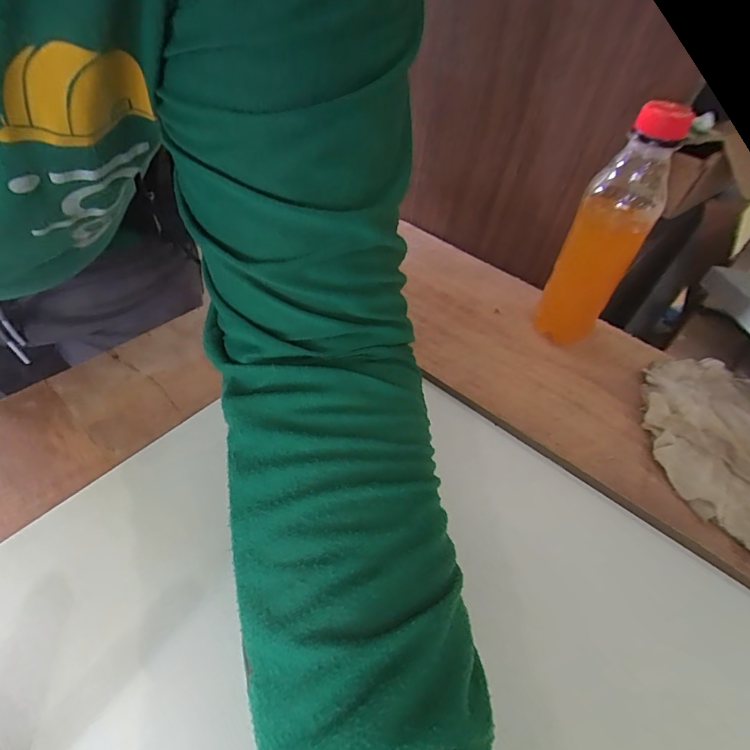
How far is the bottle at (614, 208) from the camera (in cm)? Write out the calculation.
Endpoints: (682, 104), (543, 337)
Real size ~ 20.6 cm
Size in the image = sqrt((682 - 543)**2 + (337 - 104)**2) = 271 px
Focal length ~ 440 px
Distance = focal length * real size / size in the image = 440 * 20.6 / 271 = 33.4 cm
